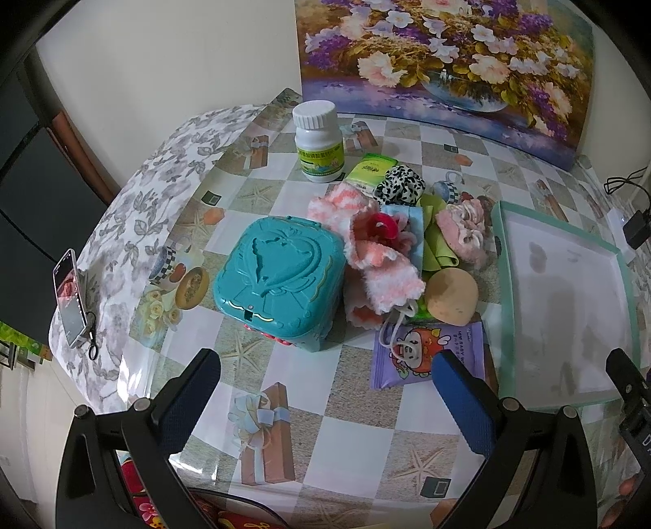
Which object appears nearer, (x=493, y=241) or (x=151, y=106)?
(x=493, y=241)

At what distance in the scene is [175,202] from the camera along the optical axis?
0.345 metres

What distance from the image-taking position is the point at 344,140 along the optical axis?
14.16 inches

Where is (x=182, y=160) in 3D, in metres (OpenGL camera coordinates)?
(-0.291, 0.243, -0.409)

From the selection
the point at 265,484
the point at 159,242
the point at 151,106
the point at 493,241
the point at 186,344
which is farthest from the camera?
the point at 151,106

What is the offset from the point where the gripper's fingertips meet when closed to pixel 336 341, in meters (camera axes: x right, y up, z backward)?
(0.011, -0.021, -0.091)

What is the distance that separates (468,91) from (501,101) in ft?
0.221

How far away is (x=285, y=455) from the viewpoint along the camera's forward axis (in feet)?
0.572

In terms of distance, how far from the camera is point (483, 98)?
0.291 meters

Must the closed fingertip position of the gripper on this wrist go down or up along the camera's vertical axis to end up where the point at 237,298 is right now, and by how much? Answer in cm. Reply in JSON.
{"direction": "up", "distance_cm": 2.3}

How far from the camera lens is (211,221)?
0.298 m

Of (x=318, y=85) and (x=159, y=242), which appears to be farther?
(x=318, y=85)

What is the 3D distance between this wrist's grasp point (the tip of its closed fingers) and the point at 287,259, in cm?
6.1

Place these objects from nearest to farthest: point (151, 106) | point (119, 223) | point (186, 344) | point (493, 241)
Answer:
point (186, 344) < point (493, 241) < point (119, 223) < point (151, 106)

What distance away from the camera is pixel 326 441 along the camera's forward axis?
0.587ft

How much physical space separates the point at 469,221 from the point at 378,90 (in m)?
0.315

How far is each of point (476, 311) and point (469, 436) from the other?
0.595 feet

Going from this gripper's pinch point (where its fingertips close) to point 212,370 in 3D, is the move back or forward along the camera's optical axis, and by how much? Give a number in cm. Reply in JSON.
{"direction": "back", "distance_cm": 3.4}

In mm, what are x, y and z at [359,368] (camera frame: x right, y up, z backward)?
(31, -77, -208)

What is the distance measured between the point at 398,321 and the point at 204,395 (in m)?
0.155

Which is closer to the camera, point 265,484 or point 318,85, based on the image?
point 265,484

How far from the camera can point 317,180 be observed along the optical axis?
312mm

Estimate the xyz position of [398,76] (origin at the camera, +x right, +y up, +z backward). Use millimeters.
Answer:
(133, 362, -321)

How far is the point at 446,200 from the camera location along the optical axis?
0.281 metres

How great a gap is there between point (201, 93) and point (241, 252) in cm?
65.4

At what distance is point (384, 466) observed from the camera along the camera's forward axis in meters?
0.161

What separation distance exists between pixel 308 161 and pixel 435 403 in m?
0.297
